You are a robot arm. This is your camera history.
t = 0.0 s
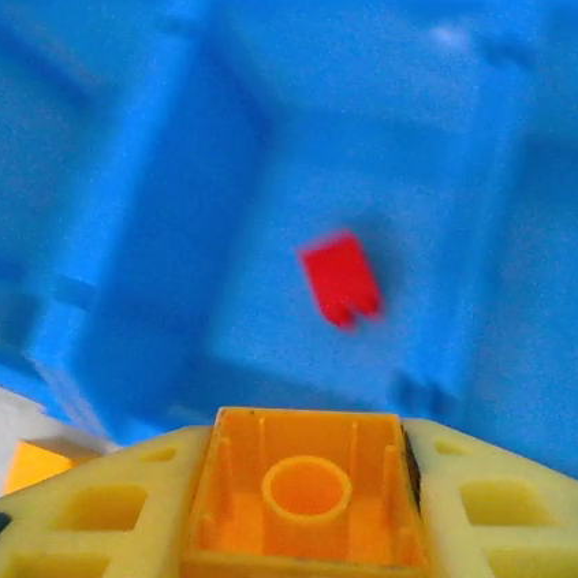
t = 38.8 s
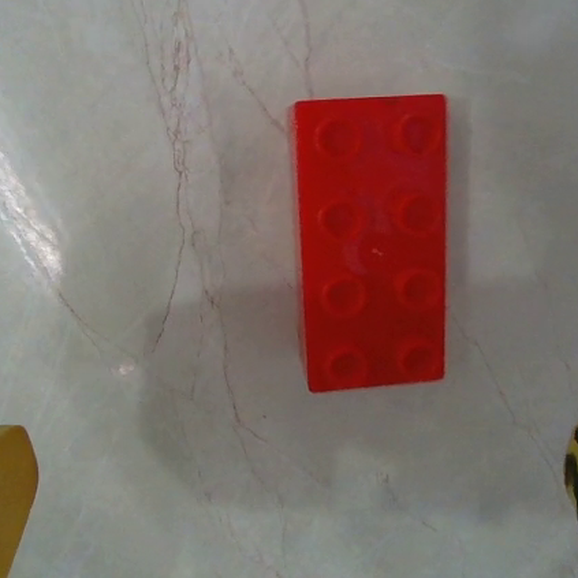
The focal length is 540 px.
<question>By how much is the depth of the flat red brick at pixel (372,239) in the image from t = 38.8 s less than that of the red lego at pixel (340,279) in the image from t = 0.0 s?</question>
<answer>16.7 cm</answer>
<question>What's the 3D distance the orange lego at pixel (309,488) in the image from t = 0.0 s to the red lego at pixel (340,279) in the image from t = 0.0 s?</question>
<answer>about 20.4 cm</answer>
